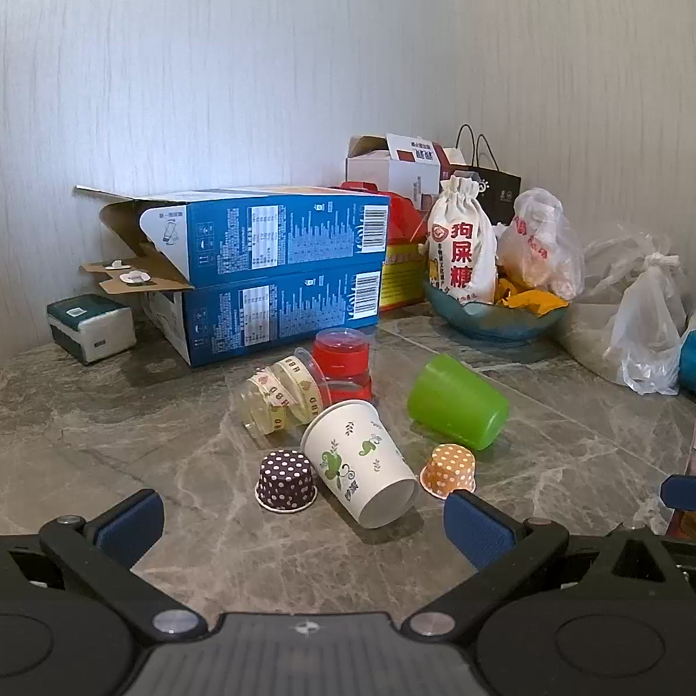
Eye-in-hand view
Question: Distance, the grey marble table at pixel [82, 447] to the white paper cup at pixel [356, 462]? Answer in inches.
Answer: They're about 10.7in apart.

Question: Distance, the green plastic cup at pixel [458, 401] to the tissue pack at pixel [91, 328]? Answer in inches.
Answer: They're about 18.2in apart.

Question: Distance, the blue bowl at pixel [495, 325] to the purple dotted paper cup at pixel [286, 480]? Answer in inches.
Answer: They're about 16.5in apart.

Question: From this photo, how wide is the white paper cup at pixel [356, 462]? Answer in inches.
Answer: Somewhere near 2.3in.

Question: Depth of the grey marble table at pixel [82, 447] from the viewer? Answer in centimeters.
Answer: About 39.1cm from the camera.

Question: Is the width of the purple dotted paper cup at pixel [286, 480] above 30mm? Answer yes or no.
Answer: Yes.

